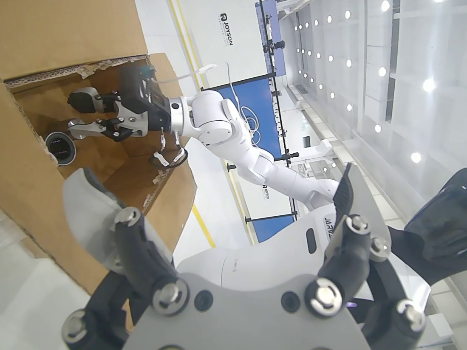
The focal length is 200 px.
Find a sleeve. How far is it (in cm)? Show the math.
Position in the image: (61, 148)
Edges: (51, 132), (71, 162)
Apparent size = √((71 - 51)² + (162 - 132)²) = 36 px
True size ≈ 4.9 cm
Distance from the camera = focal length · true size / apparent size = 200 · 4.9 / 36 = 27.2 cm
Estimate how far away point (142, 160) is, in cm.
49.6
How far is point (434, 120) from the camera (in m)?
4.31
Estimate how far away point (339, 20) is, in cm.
641.3
